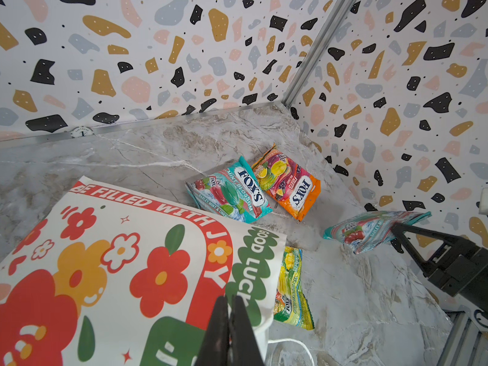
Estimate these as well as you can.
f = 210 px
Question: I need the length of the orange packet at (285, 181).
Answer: I make the orange packet at (285, 181) about 16.1 centimeters.

